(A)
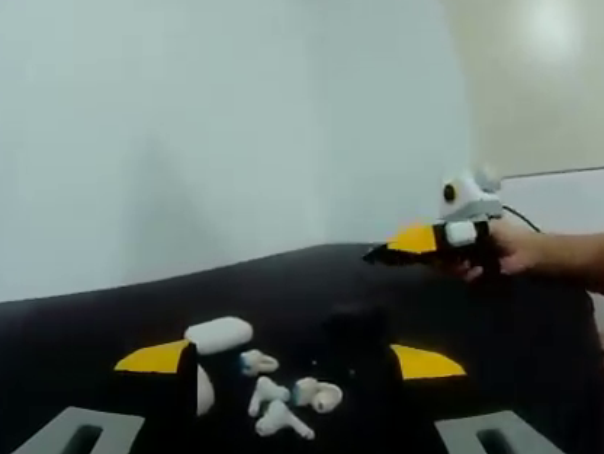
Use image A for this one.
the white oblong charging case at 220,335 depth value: 25.5 cm
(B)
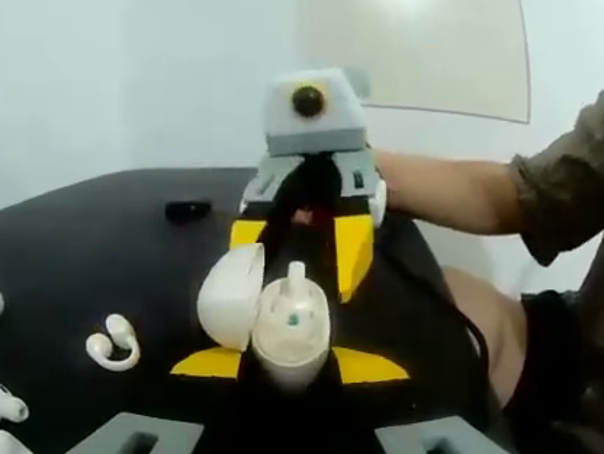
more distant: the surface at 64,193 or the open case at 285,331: the surface at 64,193
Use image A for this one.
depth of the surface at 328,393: 16.7 cm
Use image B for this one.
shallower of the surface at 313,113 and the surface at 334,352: the surface at 334,352
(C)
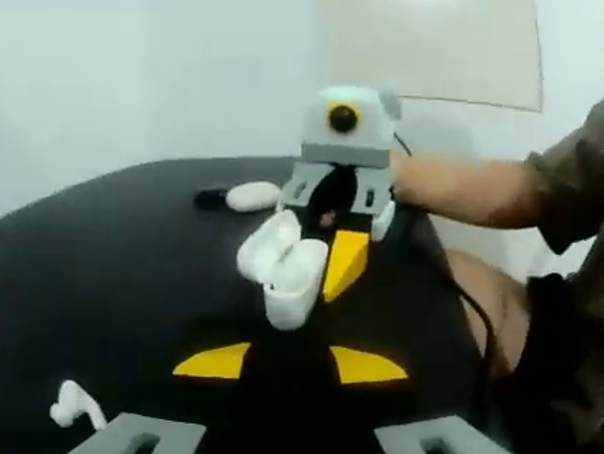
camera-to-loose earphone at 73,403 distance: 8.7 cm
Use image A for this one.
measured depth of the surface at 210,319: 34.1 cm
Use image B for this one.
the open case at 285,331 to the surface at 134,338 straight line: 8.2 cm
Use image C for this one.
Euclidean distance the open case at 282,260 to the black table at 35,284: 21.5 cm
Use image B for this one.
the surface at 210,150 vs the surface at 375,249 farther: the surface at 210,150
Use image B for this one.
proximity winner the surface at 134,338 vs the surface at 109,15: the surface at 134,338
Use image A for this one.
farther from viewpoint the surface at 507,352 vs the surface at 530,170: the surface at 530,170
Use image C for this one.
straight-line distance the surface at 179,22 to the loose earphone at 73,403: 91.4 cm
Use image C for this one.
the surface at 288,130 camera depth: 74.4 cm
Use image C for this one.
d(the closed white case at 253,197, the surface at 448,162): 22.4 cm
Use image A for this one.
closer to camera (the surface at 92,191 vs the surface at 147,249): the surface at 92,191
